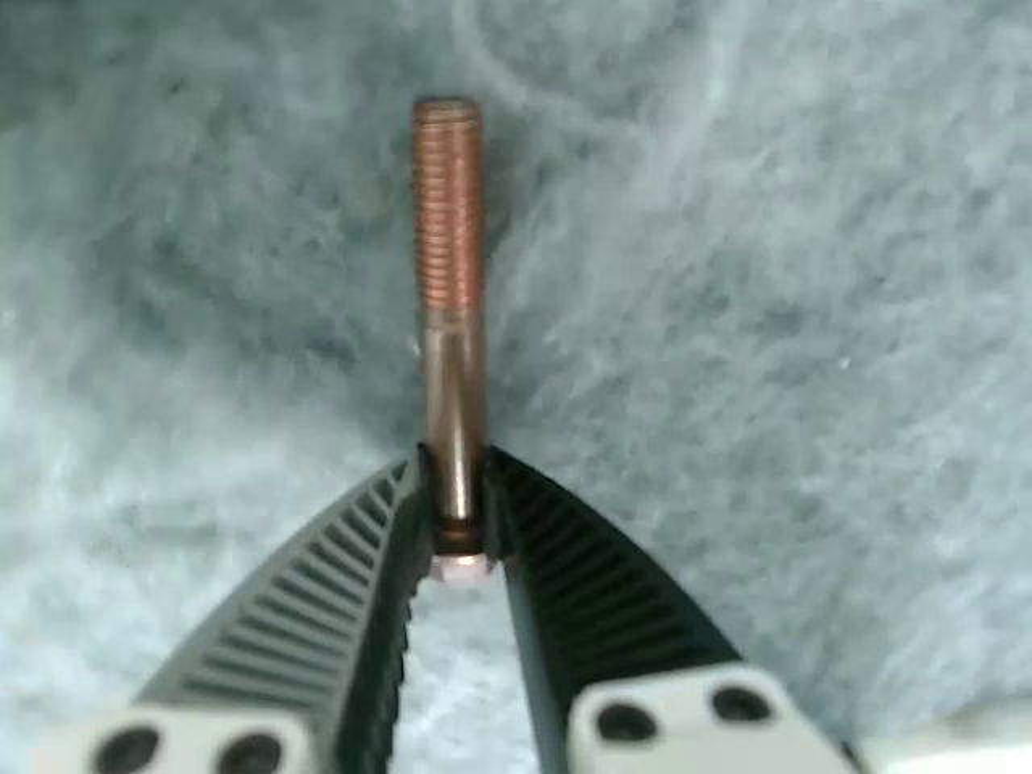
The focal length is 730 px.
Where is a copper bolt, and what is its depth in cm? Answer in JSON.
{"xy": [445, 124], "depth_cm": 9.4}
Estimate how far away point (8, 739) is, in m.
0.163
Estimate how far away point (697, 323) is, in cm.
11.9
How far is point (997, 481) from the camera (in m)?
0.149
